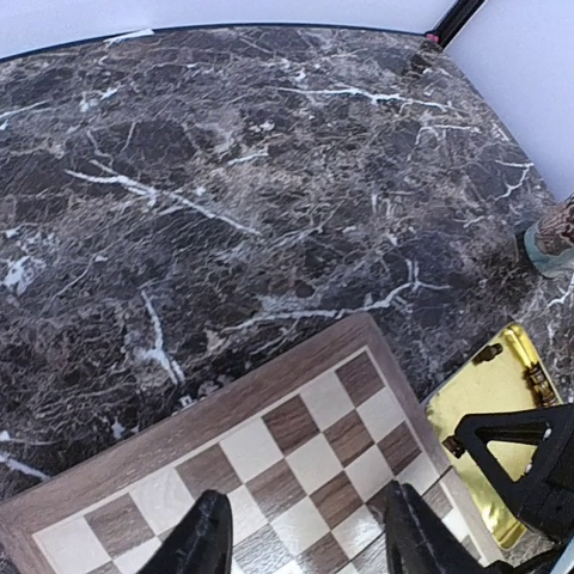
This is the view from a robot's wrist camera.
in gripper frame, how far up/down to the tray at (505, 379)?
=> Down by 14.9 centimetres
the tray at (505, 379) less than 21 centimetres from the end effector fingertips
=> No
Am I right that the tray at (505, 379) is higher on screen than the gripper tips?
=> Yes
